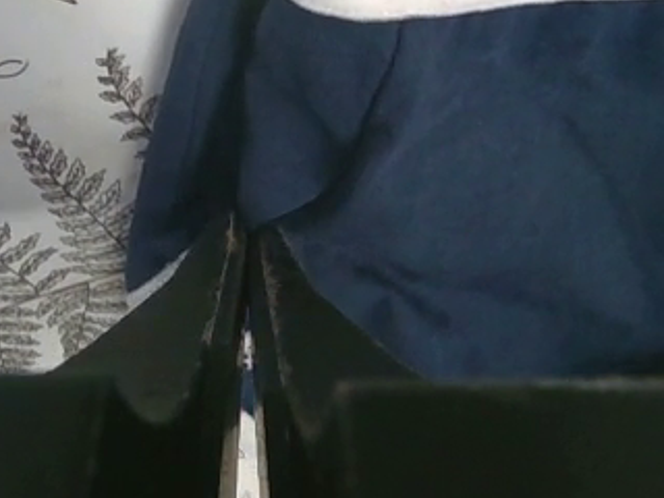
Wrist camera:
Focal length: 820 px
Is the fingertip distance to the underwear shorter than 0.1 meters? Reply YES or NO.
YES
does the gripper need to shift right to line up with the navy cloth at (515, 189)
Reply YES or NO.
YES
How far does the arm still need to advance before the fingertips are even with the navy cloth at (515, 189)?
0.025 meters
